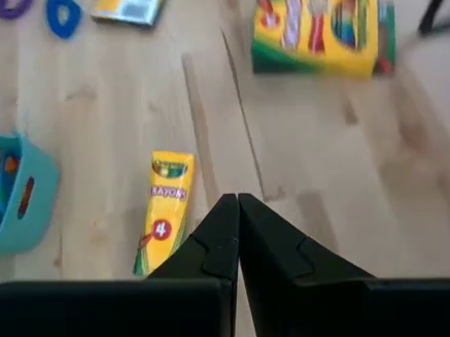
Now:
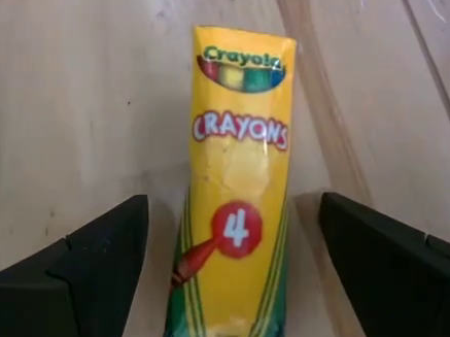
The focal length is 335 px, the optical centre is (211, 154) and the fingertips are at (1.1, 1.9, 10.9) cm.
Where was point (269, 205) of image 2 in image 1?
[175, 221]
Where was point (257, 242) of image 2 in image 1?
[169, 234]
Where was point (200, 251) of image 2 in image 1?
[147, 237]
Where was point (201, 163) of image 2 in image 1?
[150, 205]
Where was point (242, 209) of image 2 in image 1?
[164, 222]
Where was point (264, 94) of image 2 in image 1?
[176, 178]
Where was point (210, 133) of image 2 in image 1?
[153, 194]
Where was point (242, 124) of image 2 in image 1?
[166, 190]
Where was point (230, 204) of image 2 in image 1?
[159, 220]
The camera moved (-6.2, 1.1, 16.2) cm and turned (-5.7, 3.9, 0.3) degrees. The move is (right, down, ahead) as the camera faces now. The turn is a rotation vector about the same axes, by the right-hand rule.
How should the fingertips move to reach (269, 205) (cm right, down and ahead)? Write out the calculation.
In image 1: (175, 221)
Lens distortion: small
Without the rotation = (175, 221) rotated by (5.7, -3.9, -0.3) degrees = (153, 188)
Parallax in x = 153 - 269 = -116 px
Pixels from centre = 153 - 211 = -58 px
Depth = (focal length · move right - pixels from centre · move ahead) / parallax = (335 · (-6.2) - (-58) · 16.2) / (-116) = (-2077 - (-939.6)) / (-116) = -1137.4 / (-116) = 9.8 cm
Right of the camera = (x - centre x) · depth / focal length = (269 - 211) · 9.8 / 335 = 1.7 cm
Down from the camera = (y - centre y) · depth / focal length = (205 - 154) · 9.8 / 335 = 1.5 cm
From the fingertips = (right, down, depth) - fingertips = (1.7, 1.5, 9.8) - (1.1, 1.9, 10.9) = (0.6, -0.4, -1.1) cm
Between the fingers? yes
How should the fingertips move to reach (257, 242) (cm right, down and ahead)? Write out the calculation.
In image 1: (169, 234)
Lens distortion: small
Without the rotation = (169, 234) rotated by (5.7, -3.9, -0.3) degrees = (147, 200)
Parallax in x = 147 - 257 = -110 px
Pixels from centre = 147 - 211 = -64 px
Depth = (focal length · move right - pixels from centre · move ahead) / parallax = (335 · (-6.2) - (-64) · 16.2) / (-110) = (-2077 - (-1036.8)) / (-110) = -1040.2 / (-110) = 9.5 cm
Right of the camera = (x - centre x) · depth / focal length = (257 - 211) · 9.5 / 335 = 1.3 cm
Down from the camera = (y - centre y) · depth / focal length = (242 - 154) · 9.5 / 335 = 2.5 cm
From the fingertips = (right, down, depth) - fingertips = (1.3, 2.5, 9.5) - (1.1, 1.9, 10.9) = (0.2, 0.6, -1.4) cm
Between the fingers? yes
